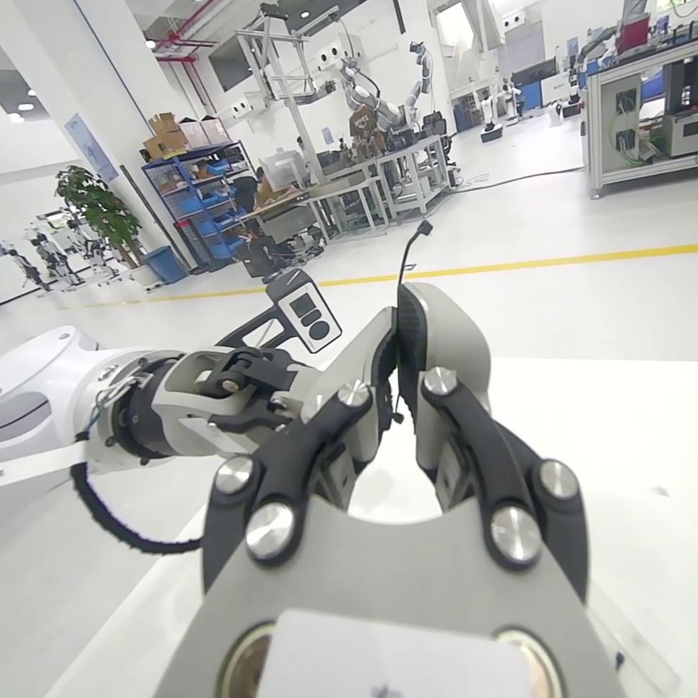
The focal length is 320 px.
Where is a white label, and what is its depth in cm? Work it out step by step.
Pixel: (325, 661)
Endpoints: (267, 660), (526, 660)
Apparent size = 526 - 267 = 259 px
Physical size ≈ 3.5 cm
Depth = focal length * physical size / apparent size = 320 * 3.5 / 259 = 4.3 cm
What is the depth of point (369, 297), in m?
2.515
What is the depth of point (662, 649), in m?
0.219
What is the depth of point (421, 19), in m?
5.011
